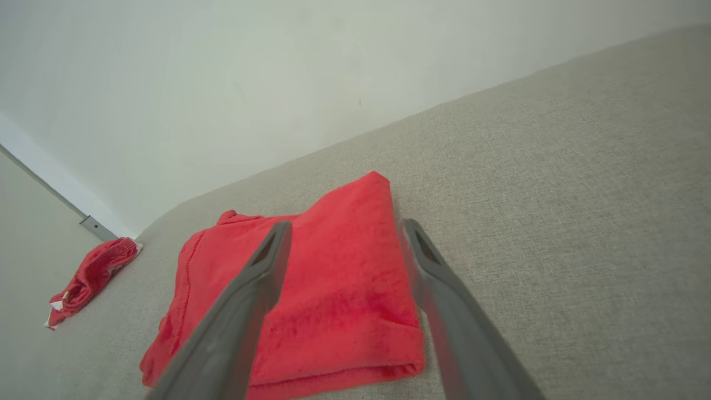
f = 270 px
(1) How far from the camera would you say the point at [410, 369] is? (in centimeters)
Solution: 14.5
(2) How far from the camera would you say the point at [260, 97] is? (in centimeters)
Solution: 63.7
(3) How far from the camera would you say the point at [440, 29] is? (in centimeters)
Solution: 48.4
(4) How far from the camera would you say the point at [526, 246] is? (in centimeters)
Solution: 17.0
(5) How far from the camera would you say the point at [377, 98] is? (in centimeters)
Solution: 59.6
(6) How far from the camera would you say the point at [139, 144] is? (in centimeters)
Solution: 76.1
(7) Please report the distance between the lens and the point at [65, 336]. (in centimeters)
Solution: 36.5
